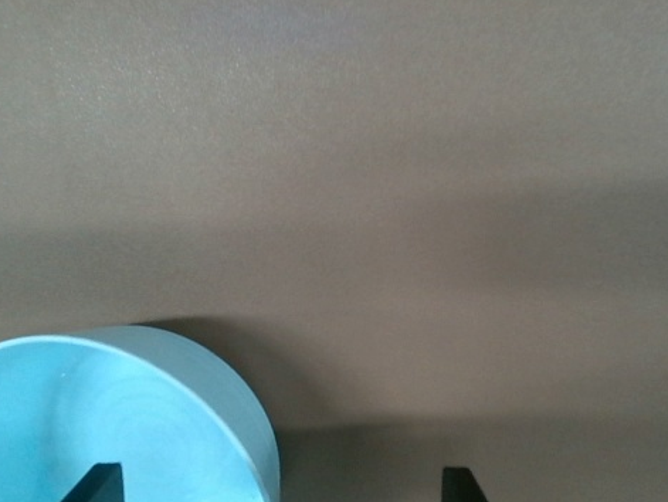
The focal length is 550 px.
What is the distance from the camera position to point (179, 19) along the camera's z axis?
170 mm

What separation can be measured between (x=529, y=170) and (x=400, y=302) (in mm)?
55

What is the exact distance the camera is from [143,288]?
0.619 feet

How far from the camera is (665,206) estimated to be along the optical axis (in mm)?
157

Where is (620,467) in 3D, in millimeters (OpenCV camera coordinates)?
(92, 69, 172)

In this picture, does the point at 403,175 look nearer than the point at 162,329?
Yes

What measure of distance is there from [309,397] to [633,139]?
0.415 ft

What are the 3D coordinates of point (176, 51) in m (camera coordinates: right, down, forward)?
(-0.049, -0.062, 0.172)

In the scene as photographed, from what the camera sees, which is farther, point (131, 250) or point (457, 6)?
point (131, 250)

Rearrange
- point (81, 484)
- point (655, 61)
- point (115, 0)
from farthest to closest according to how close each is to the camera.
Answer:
point (115, 0) > point (655, 61) > point (81, 484)

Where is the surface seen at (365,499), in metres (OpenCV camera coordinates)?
(0.011, 0.088, 0.189)

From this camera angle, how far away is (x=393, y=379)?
0.589ft

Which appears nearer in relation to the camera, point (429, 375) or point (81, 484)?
point (81, 484)

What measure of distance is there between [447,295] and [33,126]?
0.148 metres

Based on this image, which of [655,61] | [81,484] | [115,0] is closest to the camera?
[81,484]

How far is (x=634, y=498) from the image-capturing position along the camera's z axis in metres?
0.173

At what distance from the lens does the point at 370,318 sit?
17.7 centimetres

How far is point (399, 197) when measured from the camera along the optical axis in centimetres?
16.9

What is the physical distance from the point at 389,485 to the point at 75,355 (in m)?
0.120

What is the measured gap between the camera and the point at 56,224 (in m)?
0.190

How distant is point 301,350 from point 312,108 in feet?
0.256

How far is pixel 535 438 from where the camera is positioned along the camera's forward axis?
17.5cm

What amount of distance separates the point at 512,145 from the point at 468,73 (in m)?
0.024
